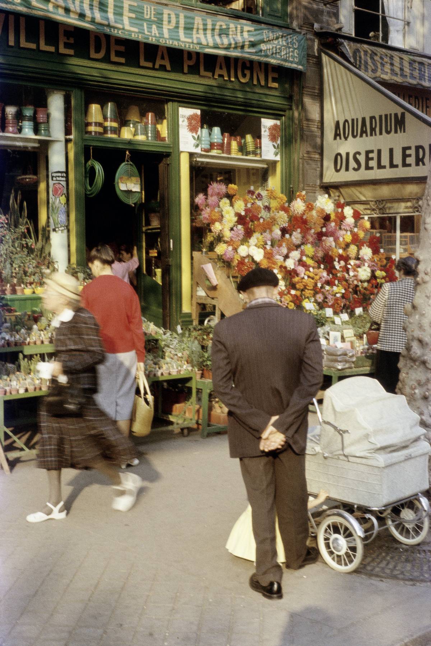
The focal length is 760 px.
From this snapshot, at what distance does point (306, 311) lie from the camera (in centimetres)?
905

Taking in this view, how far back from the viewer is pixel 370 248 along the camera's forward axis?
32.1 ft

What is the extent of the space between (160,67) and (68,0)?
157 cm

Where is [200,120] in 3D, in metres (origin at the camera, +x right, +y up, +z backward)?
(-0.20, 2.59, -9.75)

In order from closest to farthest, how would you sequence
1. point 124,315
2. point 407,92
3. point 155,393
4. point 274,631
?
point 274,631, point 124,315, point 155,393, point 407,92

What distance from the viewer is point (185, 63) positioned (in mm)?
9391

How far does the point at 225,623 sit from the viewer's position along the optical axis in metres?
4.00

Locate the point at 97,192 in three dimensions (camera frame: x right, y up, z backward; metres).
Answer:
(-1.34, 1.49, -8.62)

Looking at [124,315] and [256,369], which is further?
[124,315]

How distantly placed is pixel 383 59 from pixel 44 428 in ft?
29.1

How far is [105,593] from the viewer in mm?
4332

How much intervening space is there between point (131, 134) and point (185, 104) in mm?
911

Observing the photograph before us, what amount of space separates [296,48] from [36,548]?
7.73 m

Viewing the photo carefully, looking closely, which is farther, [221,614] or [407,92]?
[407,92]

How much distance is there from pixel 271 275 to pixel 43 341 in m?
3.39

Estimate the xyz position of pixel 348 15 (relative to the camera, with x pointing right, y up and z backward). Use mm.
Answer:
(2007, 4618, -11406)

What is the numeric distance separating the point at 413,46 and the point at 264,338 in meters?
10.1

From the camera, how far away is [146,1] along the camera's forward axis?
28.6 ft

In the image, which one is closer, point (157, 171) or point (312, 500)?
point (312, 500)

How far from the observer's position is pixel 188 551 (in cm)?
496

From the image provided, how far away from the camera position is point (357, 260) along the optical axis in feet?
32.0

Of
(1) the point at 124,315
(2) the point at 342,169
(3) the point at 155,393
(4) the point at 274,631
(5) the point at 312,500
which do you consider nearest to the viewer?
(4) the point at 274,631

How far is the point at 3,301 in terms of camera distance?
7230 mm
